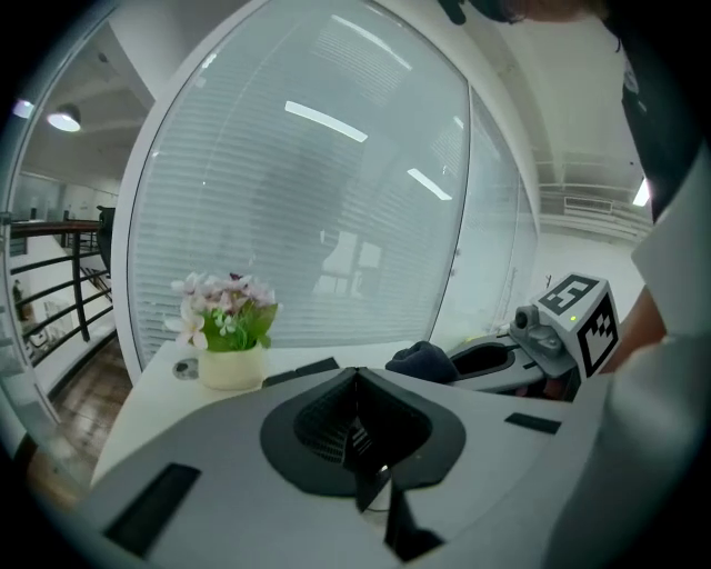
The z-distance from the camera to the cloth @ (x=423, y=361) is 5.1 in.
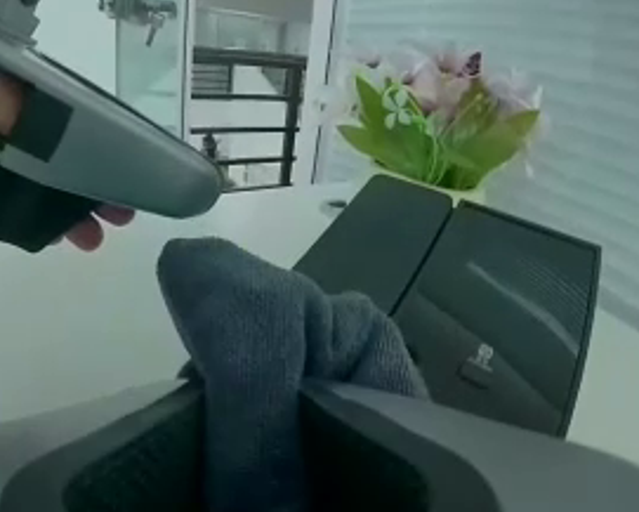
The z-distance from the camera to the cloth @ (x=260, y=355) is 4.0 in.
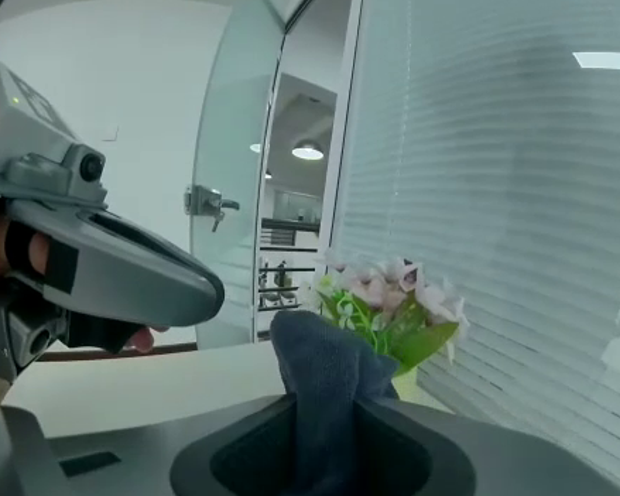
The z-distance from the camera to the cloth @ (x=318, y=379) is 3.5 in.
